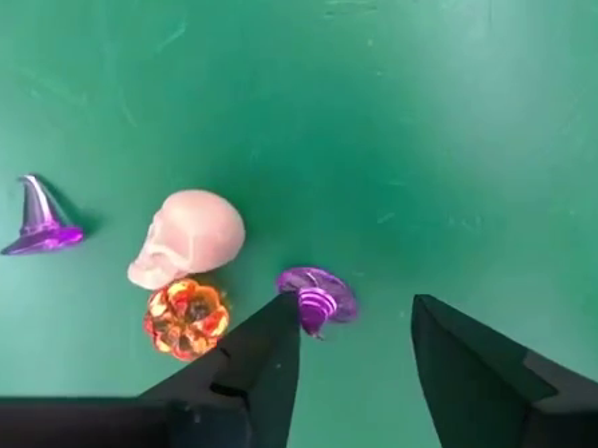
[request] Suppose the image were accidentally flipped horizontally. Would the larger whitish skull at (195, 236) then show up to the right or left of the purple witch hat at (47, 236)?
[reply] Left.
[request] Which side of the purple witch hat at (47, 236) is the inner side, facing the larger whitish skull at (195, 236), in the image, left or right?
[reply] Right.
